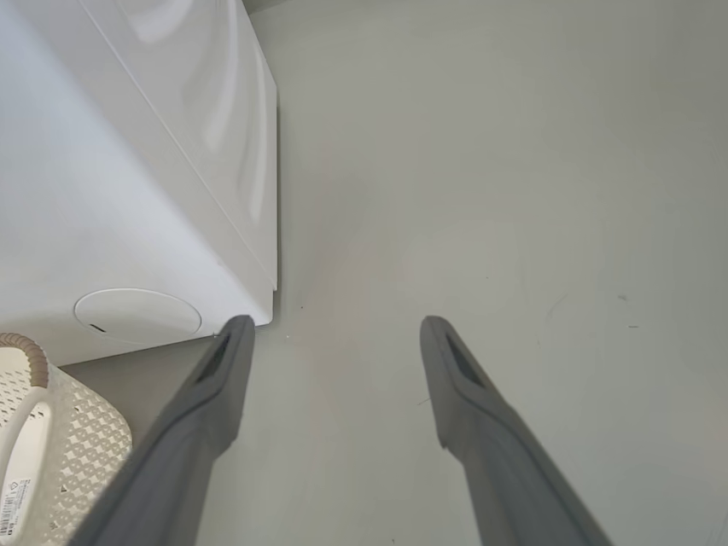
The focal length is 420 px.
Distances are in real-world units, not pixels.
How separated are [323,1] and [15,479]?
0.858 metres

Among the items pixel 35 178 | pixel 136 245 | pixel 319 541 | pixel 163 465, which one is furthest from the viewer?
pixel 319 541

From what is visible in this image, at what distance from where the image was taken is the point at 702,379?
32.7 centimetres

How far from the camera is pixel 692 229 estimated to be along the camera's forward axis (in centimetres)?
38.9

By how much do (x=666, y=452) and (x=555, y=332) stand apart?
10.8 cm

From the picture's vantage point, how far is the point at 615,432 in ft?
1.055

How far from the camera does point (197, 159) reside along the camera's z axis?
11.80 inches

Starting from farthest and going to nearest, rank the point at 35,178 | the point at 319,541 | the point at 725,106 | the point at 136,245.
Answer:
the point at 725,106
the point at 319,541
the point at 136,245
the point at 35,178

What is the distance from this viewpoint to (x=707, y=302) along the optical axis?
1.164 ft

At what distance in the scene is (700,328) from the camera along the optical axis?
346 mm

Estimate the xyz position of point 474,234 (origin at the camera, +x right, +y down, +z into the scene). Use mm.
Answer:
(109, -39, 432)

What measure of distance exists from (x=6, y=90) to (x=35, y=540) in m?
0.274

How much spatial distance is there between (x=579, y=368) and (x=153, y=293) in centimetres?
34.9

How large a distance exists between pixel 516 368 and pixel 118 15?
37.7 centimetres

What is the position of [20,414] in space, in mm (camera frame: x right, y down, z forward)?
(-230, 96, 257)

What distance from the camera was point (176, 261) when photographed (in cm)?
30.2

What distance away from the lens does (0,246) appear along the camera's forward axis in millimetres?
260

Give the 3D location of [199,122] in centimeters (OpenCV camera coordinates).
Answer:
(-12.9, -11.8, 31.2)

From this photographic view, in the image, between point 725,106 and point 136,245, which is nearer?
point 136,245

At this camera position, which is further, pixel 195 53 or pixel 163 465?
pixel 195 53

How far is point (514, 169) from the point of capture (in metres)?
0.464

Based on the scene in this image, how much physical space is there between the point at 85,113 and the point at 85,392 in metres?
0.252
